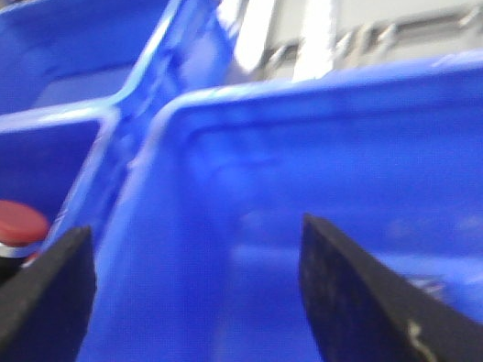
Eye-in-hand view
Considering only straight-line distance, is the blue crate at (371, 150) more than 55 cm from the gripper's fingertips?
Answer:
No.
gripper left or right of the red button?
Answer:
right
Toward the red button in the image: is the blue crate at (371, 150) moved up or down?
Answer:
down
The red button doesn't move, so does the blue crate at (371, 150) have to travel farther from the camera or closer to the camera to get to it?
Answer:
closer
